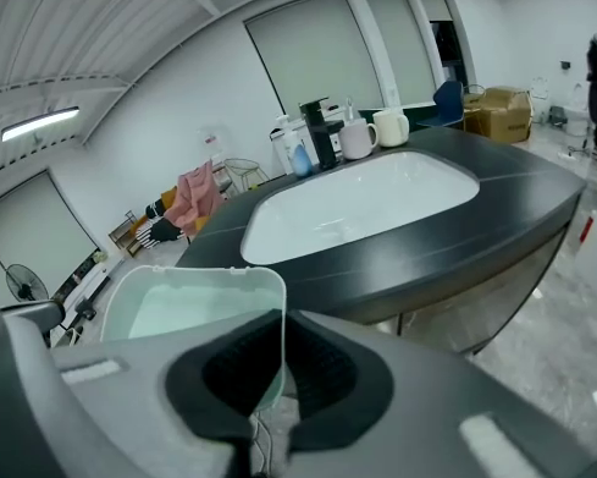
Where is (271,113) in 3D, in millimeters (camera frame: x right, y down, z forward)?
(-388, -1890, 2377)

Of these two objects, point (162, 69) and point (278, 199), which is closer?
point (278, 199)

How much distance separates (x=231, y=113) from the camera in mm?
2329

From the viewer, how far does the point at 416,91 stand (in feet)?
7.152

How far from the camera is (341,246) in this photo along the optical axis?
245 mm

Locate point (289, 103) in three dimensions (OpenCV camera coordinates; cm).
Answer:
(-10.8, -206.9, 238.0)

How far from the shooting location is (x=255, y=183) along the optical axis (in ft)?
9.957

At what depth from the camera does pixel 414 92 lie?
2195 millimetres

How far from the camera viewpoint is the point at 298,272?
9.39 inches

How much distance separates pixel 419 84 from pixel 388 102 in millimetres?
727

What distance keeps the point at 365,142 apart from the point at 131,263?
13.722ft

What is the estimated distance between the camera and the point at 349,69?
2.073 m

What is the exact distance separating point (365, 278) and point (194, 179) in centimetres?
256.9

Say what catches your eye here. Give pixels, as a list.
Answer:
- container [193, 306]

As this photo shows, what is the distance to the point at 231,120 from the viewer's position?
94.15 inches

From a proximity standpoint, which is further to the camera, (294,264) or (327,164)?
(327,164)

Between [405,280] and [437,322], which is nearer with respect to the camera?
[405,280]

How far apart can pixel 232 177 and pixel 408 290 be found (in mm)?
2871
